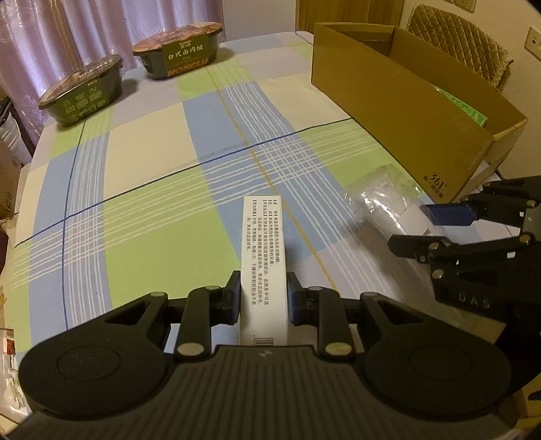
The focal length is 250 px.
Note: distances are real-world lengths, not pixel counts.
The distance separating the point at (332, 262) and the point at (252, 80) is roughly 15.0 in.
Taking the point at (229, 311) as the reference, the point at (332, 262) is farther away by 5.5 in.
The point at (441, 142) is at a depth of 9.0 in.
The distance between the lens and the point at (391, 172) is 7.7 in.
